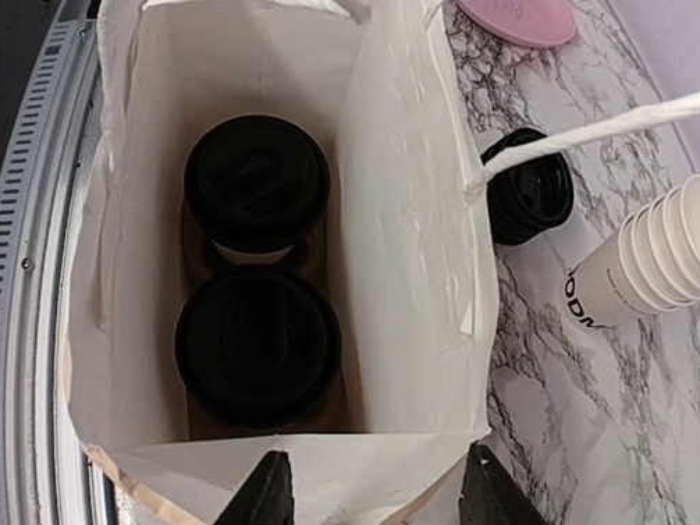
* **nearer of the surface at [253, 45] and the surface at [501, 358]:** The surface at [253, 45]
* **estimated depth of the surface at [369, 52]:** 9.3 inches
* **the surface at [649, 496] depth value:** 14.5 inches
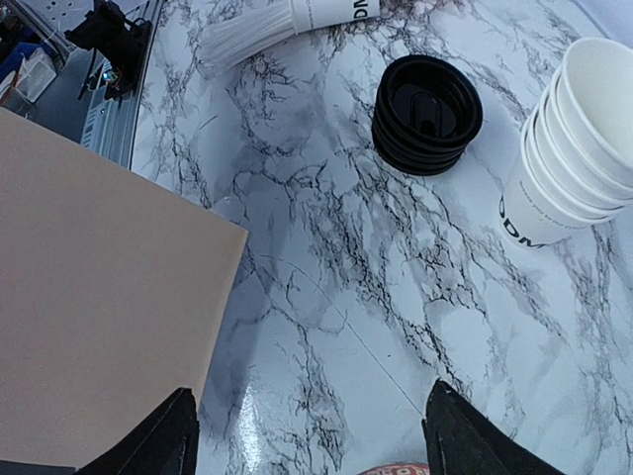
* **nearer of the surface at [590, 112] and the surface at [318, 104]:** The surface at [590, 112]
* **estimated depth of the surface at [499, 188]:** 11.2 inches
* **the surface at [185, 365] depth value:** 9.1 inches
